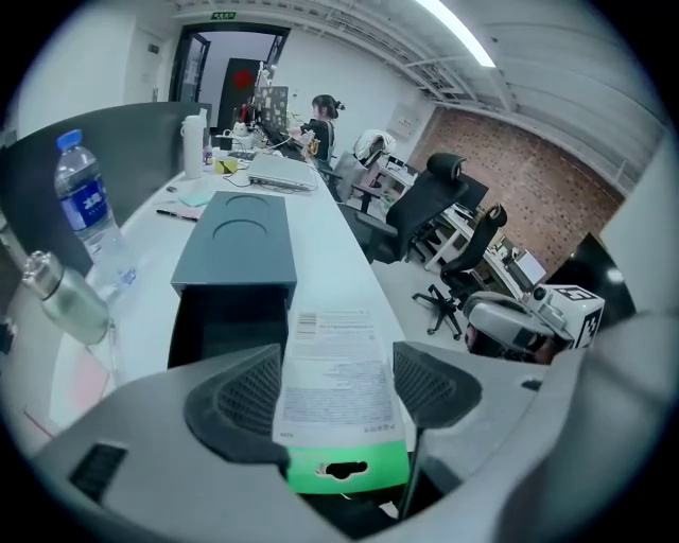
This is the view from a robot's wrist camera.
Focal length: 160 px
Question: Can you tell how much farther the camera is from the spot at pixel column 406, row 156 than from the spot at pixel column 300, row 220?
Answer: The spot at pixel column 406, row 156 is 9.1 feet farther back.

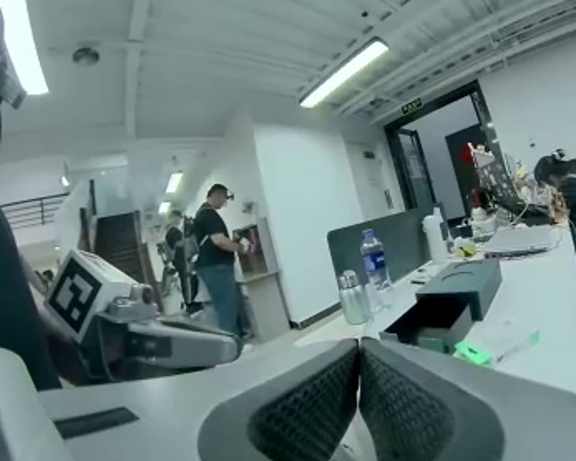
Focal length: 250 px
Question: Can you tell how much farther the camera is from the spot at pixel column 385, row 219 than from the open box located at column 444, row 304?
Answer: The spot at pixel column 385, row 219 is 1.2 feet farther back.

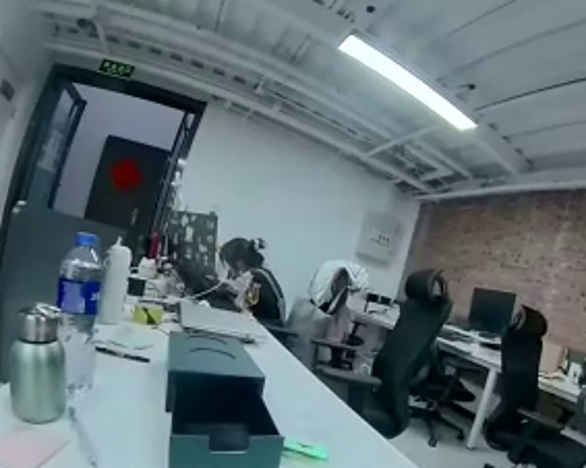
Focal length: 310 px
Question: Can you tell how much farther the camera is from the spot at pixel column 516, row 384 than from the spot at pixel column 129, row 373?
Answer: The spot at pixel column 516, row 384 is 2.3 feet farther back.

